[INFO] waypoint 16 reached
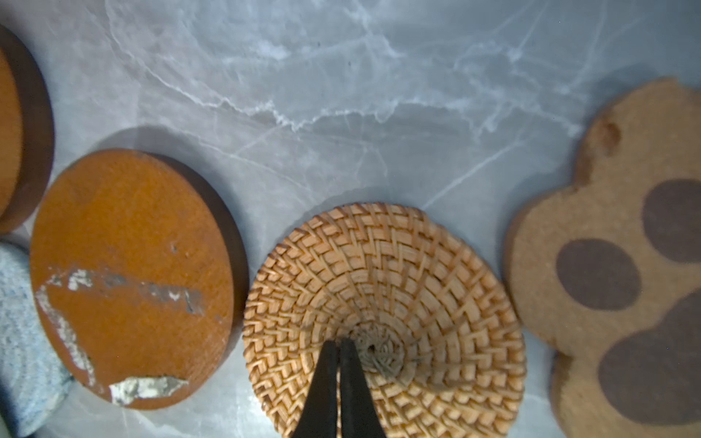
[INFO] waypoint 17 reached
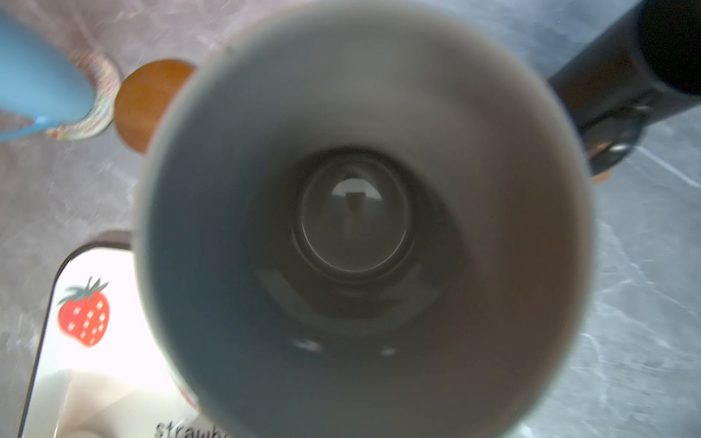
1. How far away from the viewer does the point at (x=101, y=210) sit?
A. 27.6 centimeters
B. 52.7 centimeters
A
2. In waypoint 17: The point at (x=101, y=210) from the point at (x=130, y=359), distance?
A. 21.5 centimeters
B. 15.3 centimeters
B
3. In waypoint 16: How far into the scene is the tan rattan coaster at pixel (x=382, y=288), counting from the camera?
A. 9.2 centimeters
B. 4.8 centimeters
A
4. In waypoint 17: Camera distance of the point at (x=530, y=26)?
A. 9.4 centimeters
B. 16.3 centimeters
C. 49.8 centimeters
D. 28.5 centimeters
D
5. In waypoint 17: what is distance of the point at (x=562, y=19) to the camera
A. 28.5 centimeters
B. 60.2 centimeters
A
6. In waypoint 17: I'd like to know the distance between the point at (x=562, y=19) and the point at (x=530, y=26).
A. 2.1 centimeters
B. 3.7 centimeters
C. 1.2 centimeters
B
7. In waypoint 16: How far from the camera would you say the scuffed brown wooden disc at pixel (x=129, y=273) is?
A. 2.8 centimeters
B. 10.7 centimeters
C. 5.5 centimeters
B
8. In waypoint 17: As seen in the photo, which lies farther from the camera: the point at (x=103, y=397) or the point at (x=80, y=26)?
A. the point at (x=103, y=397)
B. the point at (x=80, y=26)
B
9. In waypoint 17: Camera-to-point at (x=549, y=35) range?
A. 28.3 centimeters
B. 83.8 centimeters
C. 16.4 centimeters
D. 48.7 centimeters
A
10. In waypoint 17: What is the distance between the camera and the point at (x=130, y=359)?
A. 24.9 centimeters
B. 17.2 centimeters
A
